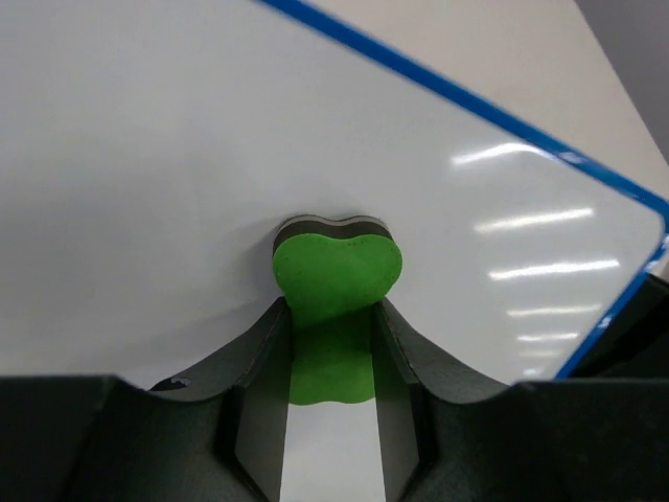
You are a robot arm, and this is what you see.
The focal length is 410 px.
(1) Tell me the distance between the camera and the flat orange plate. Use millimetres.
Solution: The camera can't see the flat orange plate from here.
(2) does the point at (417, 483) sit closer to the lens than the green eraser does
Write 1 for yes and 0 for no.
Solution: 1
